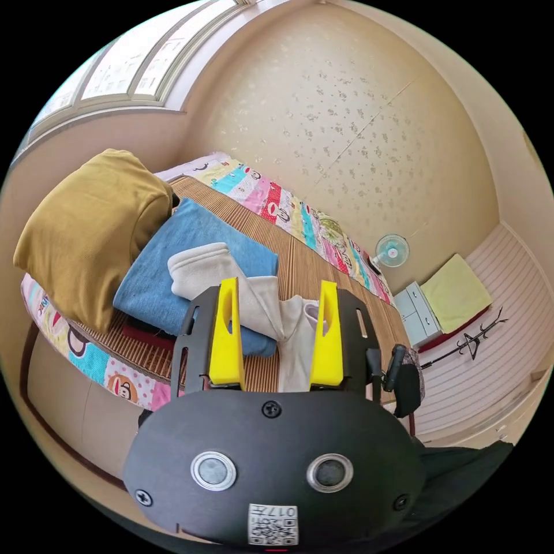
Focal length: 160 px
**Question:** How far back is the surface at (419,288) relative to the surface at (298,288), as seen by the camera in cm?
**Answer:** 149.1

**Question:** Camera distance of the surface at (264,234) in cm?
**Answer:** 92.7

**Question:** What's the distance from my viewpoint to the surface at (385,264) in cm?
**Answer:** 189.6

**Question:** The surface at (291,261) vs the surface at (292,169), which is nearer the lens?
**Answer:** surface at (291,261)

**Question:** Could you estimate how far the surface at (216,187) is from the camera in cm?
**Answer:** 92.3

